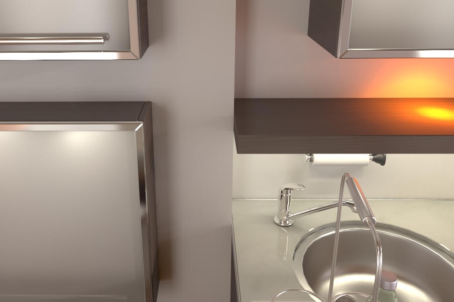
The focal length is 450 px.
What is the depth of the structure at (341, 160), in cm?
137.1
